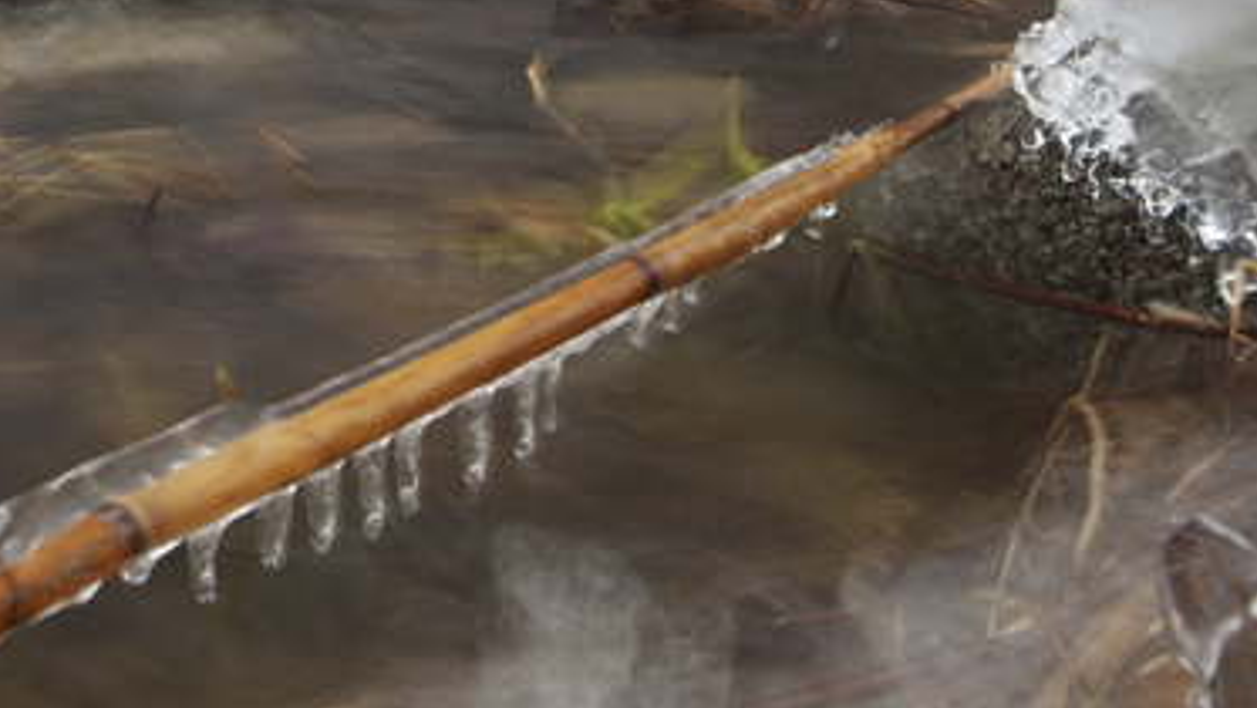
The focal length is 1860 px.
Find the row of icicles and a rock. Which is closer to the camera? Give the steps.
Row of icicles: pixel (325, 483), depth ≈ 58.3 cm
Rock: pixel (1022, 247), depth ≈ 81.0 cm
Comparison: 58.3 < 81.0
Closer: row of icicles
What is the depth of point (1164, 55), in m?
0.782
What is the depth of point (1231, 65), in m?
0.768
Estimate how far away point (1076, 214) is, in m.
0.801
